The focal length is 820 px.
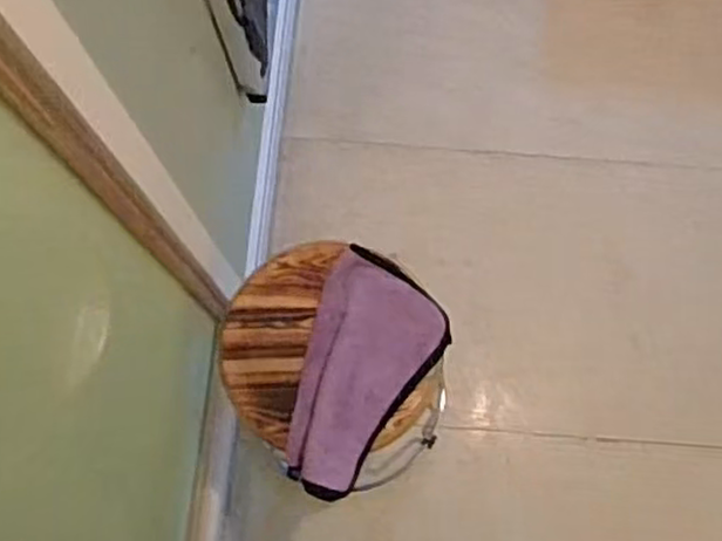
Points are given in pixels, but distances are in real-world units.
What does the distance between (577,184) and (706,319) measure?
317mm

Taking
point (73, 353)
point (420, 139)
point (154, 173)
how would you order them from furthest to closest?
point (420, 139) → point (73, 353) → point (154, 173)

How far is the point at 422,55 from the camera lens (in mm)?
1533

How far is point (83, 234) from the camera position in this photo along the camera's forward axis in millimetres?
964

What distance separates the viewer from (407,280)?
101.4cm

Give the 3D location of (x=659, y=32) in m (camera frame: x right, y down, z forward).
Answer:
(0.526, -0.420, 1.431)

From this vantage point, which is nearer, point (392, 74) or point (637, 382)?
point (637, 382)

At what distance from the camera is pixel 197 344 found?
3.919 feet

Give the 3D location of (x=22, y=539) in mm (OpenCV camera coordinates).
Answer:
(-367, 293, 915)

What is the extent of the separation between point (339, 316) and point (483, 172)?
1.890 ft

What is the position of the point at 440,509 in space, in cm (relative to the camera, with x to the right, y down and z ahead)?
(13.0, 39.3, 134.4)

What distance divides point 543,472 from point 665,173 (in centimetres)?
55.1

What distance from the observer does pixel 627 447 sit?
1.34 metres

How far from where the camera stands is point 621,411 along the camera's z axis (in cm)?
135.4

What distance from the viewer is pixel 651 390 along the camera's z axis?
53.24 inches

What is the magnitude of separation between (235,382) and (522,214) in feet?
2.18

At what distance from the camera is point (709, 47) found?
55.13 inches

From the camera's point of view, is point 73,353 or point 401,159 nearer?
point 73,353

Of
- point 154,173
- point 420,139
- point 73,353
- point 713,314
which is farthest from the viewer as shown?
point 420,139

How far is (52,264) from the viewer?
938 mm

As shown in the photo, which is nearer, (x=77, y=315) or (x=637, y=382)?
(x=77, y=315)

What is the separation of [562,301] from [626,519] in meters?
0.38

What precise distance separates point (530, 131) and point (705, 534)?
0.74 m
